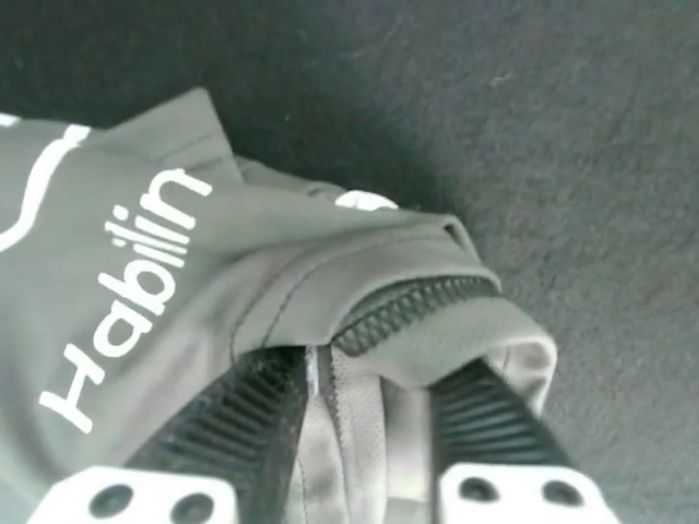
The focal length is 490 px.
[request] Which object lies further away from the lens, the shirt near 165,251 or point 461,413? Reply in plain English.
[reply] It's the shirt near 165,251.
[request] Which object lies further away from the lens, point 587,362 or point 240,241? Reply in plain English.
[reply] It's point 587,362.
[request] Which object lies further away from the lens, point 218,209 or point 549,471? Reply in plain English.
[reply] It's point 218,209.
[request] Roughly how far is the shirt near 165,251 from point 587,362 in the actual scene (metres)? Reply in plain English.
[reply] roughly 0.137 metres
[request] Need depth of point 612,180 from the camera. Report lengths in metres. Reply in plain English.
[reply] Somewhere near 0.148 metres.
